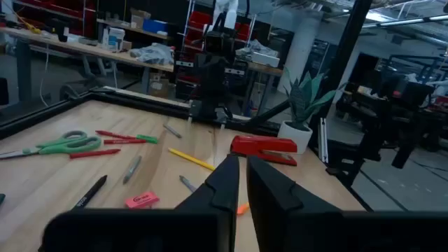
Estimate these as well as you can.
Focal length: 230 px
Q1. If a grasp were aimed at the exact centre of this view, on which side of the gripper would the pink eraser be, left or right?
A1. Left.

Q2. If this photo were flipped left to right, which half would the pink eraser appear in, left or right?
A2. Right.

